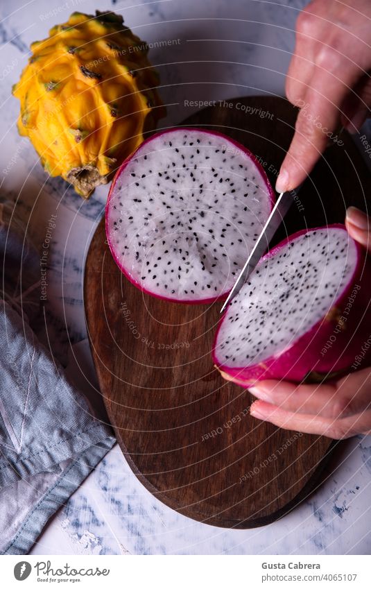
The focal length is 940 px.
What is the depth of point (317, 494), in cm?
50.3
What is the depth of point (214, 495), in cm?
49.1
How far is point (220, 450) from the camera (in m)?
0.496
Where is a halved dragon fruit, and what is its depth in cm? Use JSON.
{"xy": [186, 214], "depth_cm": 50.5}
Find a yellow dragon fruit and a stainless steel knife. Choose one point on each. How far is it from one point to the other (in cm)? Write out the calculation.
Yellow dragon fruit: at (88, 98), depth ≈ 49.0 cm
Stainless steel knife: at (263, 240), depth ≈ 49.7 cm
Offset in the image plane ≈ 11.8 cm
Depth offset = 49.7 - 49.0 = 0.7 cm
Total distance = √(offset in the image plane² + depth offset²) = √(11.8² + 0.7²) = 11.8 cm
